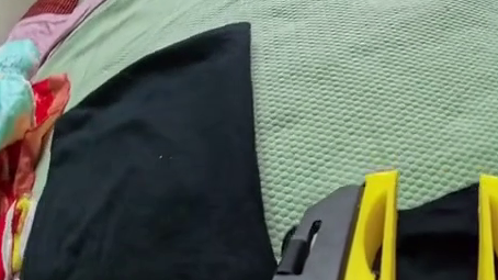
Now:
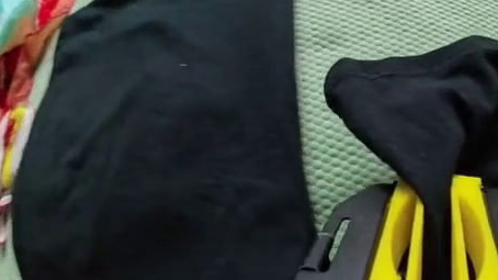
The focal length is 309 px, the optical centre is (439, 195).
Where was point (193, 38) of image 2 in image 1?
[167, 133]
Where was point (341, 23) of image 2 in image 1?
[297, 102]
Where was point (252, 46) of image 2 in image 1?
[217, 135]
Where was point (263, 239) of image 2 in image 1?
out of view
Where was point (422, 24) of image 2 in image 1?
[371, 90]
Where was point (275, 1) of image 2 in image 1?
[235, 91]
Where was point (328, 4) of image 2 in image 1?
[284, 87]
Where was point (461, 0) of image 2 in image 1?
[407, 61]
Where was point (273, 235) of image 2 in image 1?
out of view
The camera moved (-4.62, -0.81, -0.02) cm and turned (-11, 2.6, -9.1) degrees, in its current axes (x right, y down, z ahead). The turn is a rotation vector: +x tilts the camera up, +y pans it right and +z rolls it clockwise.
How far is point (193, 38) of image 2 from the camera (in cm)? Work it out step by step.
Same point in image 1: (167, 133)
Lens distortion: too large to triangulate
Depth by eye ≈ 20.0 cm
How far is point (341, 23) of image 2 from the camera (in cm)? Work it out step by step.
Same point in image 1: (297, 102)
Lens distortion: too large to triangulate
Depth by eye ≈ 26.4 cm
